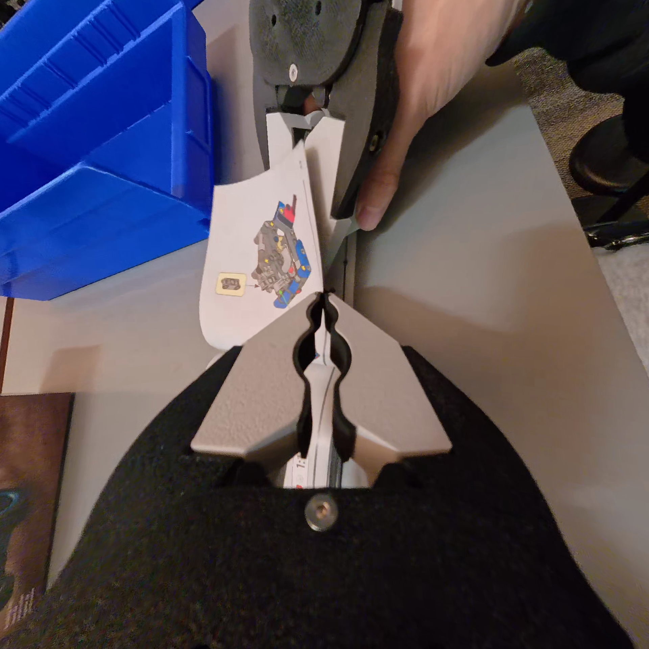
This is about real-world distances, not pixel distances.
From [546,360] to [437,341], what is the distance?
2.07 inches

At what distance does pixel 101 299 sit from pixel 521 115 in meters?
0.392

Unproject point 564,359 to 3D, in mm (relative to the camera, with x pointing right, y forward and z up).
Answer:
(121, 137, -17)

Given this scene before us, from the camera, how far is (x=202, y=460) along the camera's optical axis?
2.45 inches

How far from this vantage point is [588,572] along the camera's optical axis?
121 mm

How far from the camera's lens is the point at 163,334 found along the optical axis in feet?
0.810

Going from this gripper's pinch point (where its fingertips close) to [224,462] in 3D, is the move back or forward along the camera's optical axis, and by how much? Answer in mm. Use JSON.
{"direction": "back", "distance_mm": 91}

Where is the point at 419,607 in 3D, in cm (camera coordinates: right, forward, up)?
(1.4, 4.0, -4.1)

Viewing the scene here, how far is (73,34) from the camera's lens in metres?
0.244

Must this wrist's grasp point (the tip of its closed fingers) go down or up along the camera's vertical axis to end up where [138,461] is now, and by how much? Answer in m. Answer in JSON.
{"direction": "down", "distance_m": 0.046}

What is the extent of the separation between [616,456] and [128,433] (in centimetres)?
33.1

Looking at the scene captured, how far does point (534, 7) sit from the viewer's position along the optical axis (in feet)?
0.353

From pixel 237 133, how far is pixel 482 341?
0.905 feet

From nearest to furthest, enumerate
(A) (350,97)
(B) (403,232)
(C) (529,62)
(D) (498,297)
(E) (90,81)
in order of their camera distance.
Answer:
(A) (350,97) → (D) (498,297) → (B) (403,232) → (E) (90,81) → (C) (529,62)

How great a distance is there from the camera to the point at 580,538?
12.4 cm

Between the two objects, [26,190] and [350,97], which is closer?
[350,97]

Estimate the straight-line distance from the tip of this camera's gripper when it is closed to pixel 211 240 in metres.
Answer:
0.098

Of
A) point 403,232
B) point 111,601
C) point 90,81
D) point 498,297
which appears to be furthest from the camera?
point 90,81

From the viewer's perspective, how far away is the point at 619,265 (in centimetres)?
21.4

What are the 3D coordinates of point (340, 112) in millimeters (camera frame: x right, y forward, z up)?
(7, 115, 89)

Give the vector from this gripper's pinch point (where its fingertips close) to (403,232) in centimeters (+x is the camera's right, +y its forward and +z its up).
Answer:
(5.2, 2.8, 4.7)

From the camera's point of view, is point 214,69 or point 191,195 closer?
point 191,195

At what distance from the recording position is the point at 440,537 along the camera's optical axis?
0.047 meters

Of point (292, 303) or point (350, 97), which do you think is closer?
point (350, 97)

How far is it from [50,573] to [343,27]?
0.444 meters

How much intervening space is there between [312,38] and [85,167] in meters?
0.134

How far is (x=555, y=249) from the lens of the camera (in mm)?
147
